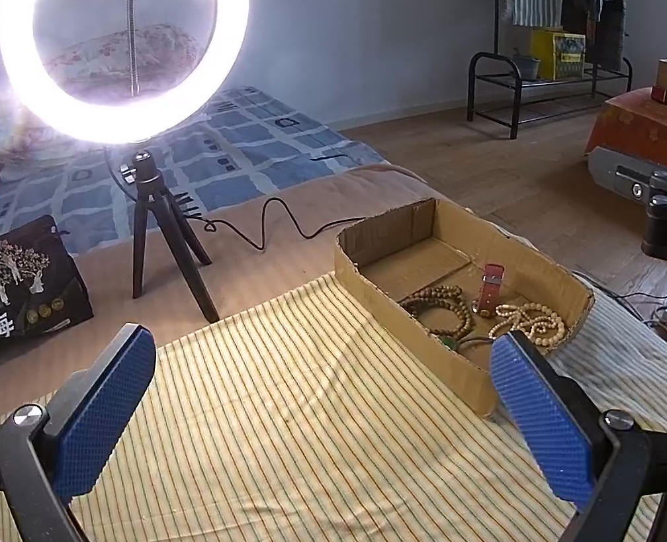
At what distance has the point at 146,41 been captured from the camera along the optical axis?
90.9 centimetres

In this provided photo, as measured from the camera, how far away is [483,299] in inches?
15.65

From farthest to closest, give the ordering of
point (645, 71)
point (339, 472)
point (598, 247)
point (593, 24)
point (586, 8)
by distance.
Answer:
point (645, 71), point (593, 24), point (586, 8), point (598, 247), point (339, 472)

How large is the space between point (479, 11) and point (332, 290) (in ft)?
7.13

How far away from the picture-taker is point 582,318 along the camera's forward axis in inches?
13.52

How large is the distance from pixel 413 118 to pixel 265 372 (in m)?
1.94

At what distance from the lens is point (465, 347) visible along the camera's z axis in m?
0.39

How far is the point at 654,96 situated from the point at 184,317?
2000 millimetres

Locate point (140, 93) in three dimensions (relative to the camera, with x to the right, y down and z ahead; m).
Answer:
(-0.187, -0.167, 0.335)

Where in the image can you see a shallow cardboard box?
[403,314]

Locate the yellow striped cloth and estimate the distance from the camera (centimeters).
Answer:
(284, 433), 33.7 centimeters

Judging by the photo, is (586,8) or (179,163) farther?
(586,8)

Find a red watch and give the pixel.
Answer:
[491, 286]

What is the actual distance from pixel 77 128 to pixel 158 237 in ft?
1.04

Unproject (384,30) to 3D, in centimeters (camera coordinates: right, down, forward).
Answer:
(25.6, -114.7, 170.9)

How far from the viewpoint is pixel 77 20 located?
1.03 meters

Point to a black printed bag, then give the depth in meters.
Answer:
(0,291), 0.366 meters

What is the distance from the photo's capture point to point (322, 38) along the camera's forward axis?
1610 millimetres

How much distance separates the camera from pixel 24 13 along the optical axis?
21.5cm

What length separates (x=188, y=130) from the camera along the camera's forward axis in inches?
42.79

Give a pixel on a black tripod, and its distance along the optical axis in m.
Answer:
(169, 228), 0.422 m

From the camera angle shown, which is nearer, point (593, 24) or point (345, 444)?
point (345, 444)
